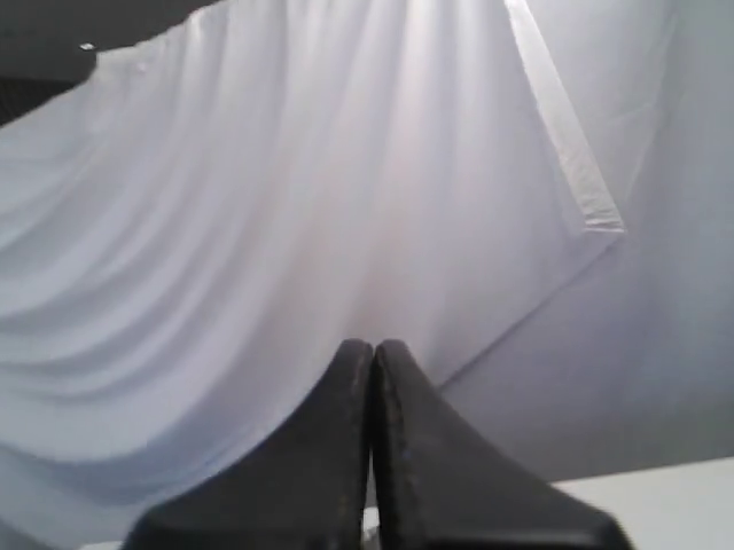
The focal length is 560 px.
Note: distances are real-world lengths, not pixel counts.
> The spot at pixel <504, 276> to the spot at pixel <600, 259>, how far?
18.2 cm.
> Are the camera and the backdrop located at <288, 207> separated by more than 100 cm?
Yes.
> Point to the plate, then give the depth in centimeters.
Not in view.
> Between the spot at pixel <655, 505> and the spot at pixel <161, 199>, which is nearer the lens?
The spot at pixel <655, 505>.
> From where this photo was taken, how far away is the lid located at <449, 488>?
Not in view.
